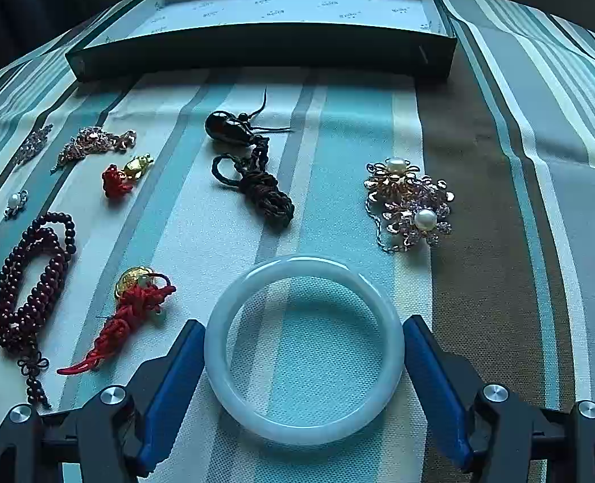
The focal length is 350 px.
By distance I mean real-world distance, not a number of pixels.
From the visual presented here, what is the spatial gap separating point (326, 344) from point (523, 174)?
0.140 meters

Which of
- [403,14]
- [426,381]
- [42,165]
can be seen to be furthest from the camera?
[403,14]

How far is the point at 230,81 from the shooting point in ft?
0.744

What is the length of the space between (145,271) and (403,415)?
4.73 inches

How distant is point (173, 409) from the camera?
0.085 meters

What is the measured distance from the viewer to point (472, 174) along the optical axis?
162mm

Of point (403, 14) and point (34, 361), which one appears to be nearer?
point (34, 361)

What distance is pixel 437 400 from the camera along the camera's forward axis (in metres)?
0.083

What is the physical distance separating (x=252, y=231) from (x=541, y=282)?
134 millimetres

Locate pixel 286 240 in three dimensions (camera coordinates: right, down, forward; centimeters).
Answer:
(-0.5, 0.0, 15.1)

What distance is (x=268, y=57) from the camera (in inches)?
8.91

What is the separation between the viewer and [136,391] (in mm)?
79

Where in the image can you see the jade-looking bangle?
(305,349)

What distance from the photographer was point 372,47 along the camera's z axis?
20.4 cm

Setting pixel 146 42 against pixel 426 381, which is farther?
pixel 146 42

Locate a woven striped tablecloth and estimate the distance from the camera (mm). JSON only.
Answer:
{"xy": [556, 226], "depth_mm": 141}

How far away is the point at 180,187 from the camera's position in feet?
0.571

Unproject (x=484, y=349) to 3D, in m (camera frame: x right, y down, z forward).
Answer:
(0.072, 0.042, 0.116)

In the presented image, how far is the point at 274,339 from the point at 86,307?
91 millimetres
